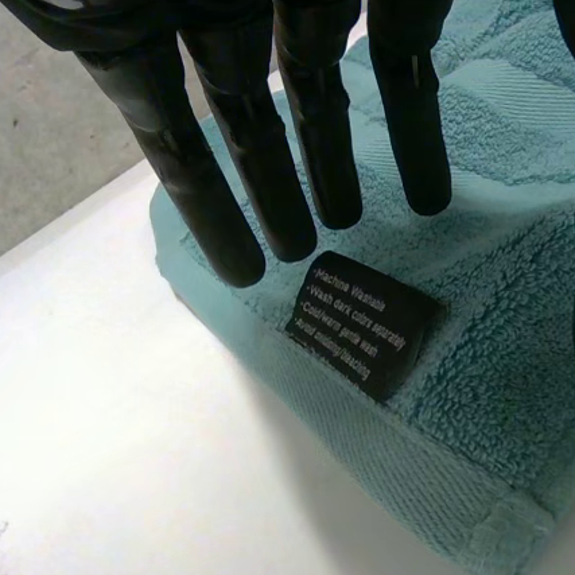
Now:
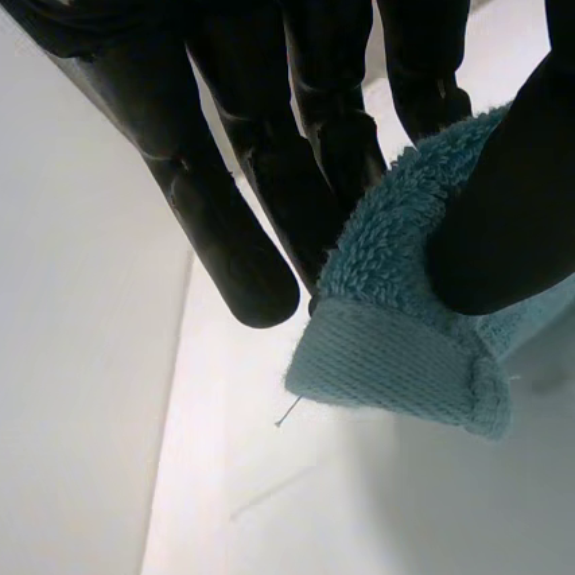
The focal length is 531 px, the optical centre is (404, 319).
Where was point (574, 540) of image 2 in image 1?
out of view
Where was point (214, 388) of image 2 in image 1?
out of view
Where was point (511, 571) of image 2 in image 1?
out of view
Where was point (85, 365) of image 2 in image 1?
out of view
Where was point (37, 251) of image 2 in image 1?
out of view
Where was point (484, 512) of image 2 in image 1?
out of view
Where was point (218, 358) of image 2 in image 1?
out of view
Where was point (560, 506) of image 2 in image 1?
out of view
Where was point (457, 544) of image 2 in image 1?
out of view
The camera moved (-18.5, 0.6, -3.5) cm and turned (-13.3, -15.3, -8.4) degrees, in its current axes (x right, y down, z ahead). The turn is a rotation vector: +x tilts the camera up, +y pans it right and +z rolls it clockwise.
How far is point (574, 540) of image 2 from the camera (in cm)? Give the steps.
Match in image 1: out of view, so can't triangulate
Estimated depth ≈ 19.6 cm
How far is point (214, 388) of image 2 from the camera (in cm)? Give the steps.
Match in image 1: out of view, so can't triangulate
Estimated depth ≈ 40.5 cm
